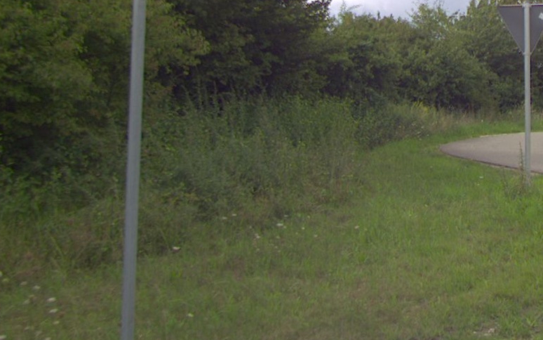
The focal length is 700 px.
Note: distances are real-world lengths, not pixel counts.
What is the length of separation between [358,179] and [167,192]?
4698 mm

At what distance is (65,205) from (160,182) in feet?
3.68

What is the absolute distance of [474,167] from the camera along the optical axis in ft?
41.6

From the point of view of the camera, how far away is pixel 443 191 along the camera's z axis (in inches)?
400

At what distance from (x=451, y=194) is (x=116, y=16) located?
16.8 feet

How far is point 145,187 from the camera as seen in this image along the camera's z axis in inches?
336

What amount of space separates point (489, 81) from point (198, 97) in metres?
28.5

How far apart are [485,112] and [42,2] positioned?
24.7m

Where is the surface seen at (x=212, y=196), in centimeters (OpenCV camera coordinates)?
(-66, 29, 865)

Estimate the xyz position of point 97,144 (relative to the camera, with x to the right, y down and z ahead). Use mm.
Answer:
(-2113, -331, 9228)

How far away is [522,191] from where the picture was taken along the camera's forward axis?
30.6 ft

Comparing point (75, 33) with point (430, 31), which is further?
point (430, 31)

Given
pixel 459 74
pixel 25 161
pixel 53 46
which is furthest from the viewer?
pixel 459 74

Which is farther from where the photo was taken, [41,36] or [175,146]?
[175,146]

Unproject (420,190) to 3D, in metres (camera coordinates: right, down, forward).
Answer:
(2.29, 0.31, 10.55)

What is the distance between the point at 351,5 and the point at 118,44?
15.5 meters

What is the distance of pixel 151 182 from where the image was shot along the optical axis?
8.45 metres

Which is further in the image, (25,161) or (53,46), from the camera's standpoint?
(25,161)

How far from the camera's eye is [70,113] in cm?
984

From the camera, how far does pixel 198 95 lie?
15.8 meters

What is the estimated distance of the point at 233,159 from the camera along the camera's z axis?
960 centimetres

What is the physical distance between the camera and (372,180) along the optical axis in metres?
12.3

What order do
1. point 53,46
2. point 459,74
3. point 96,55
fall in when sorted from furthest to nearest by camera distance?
point 459,74 → point 96,55 → point 53,46
